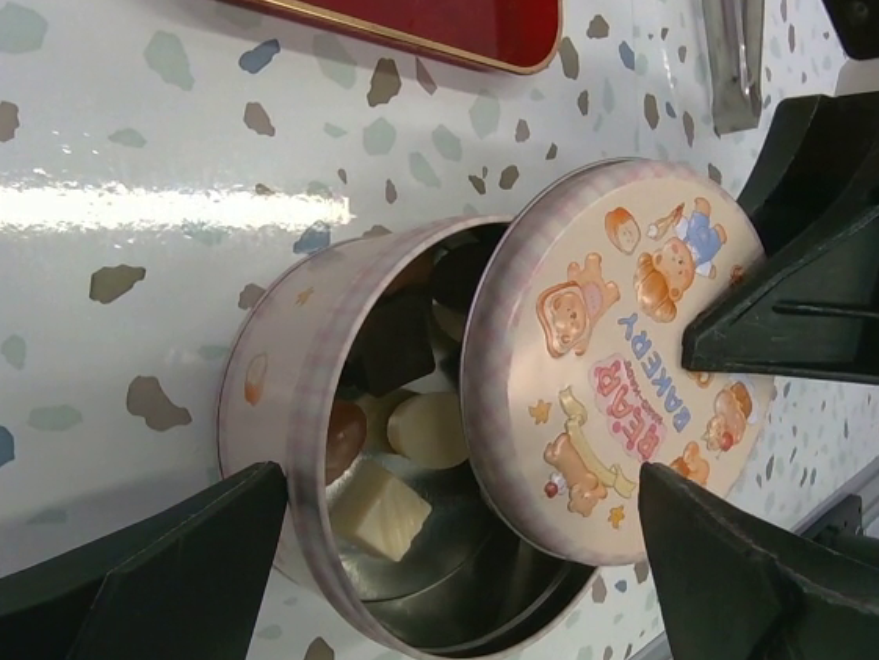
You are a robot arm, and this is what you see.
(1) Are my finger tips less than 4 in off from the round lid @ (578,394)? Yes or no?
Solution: Yes
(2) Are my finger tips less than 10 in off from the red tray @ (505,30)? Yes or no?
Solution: Yes
